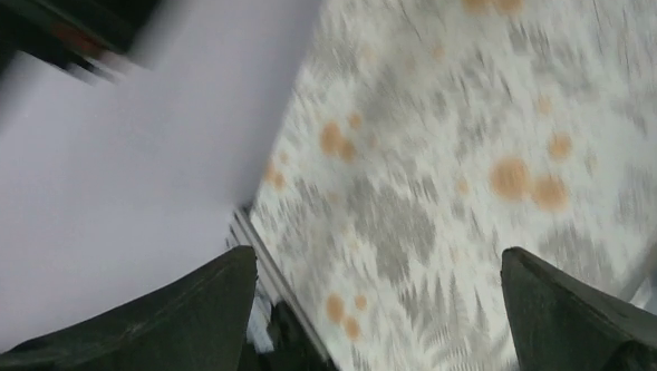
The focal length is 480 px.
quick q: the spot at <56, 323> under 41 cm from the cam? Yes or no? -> No.
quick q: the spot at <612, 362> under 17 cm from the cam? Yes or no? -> Yes.
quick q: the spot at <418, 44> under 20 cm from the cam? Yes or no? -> No.
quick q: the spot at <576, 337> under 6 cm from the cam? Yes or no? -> No.
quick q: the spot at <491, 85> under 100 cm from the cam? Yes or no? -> Yes.
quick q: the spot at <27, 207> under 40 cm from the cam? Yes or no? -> No.
